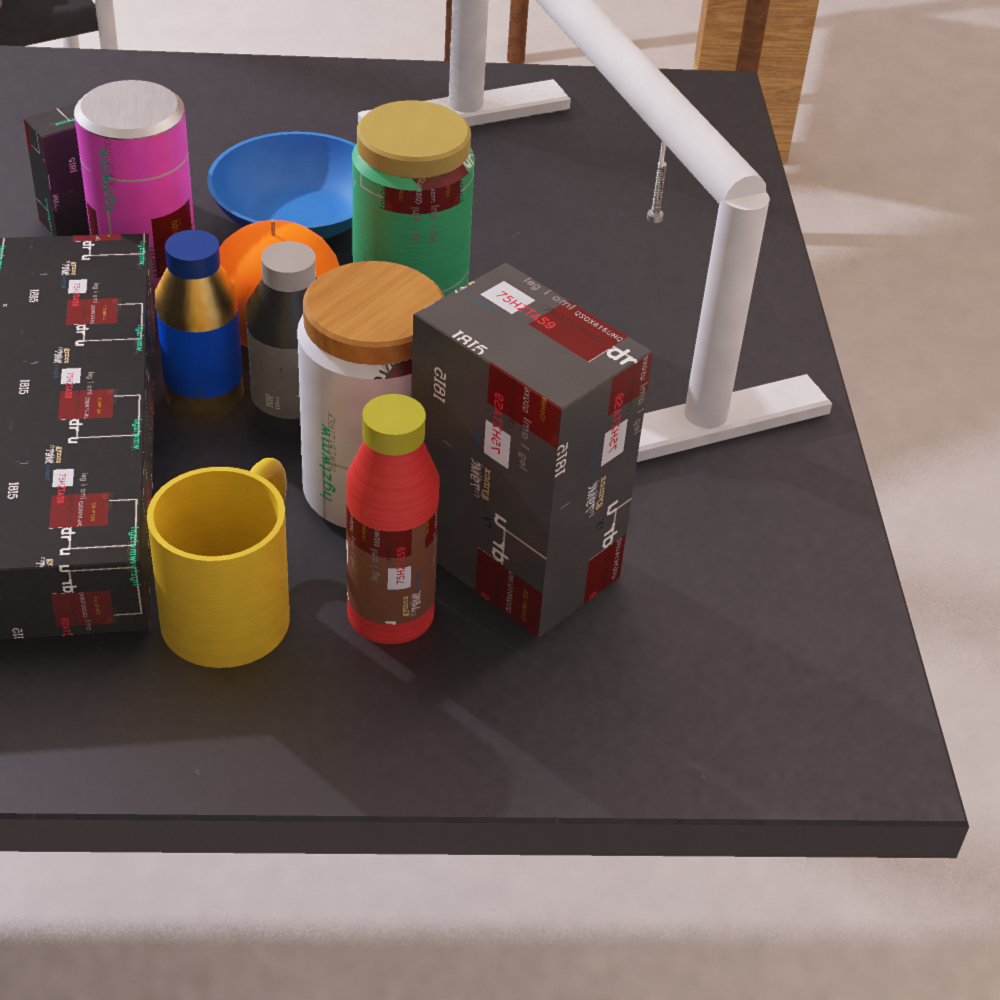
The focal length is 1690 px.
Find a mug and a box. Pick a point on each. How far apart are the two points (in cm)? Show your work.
Mug: at (226, 589), depth ~ 82.4 cm
Box: at (529, 442), depth ~ 81.1 cm
Difference across the image ~ 16.4 cm
Depth difference = 82.4 - 81.1 = 1.3 cm
Straight-line distance = sqrt(difference across the image**2 + depth difference**2) = sqrt(16.4**2 + 1.3**2) = 16.5 cm
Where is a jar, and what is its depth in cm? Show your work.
Pixel: (414, 190)
Edges: (352, 194), (472, 200)
Size in pixels = sqrt((472 - 352)**2 + (200 - 194)**2) = 120 px
Real size ~ 7.3 cm
Depth = focal length * real size / size in pixels = 1690 * 7.3 / 120 = 102.8 cm
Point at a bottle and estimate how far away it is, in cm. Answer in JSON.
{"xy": [278, 336], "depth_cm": 94.3}
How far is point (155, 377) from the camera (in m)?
1.03
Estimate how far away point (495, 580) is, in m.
0.89
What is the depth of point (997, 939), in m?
1.51
